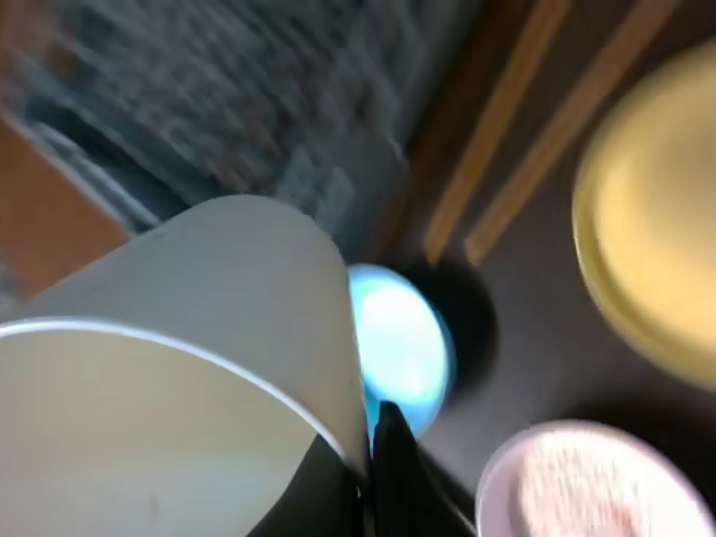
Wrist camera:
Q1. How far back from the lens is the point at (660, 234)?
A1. 290 mm

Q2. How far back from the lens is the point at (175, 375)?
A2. 127 mm

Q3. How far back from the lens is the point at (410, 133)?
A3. 375 mm

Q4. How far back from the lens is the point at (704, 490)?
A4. 270 mm

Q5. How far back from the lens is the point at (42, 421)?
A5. 107 mm

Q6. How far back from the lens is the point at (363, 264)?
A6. 401 mm

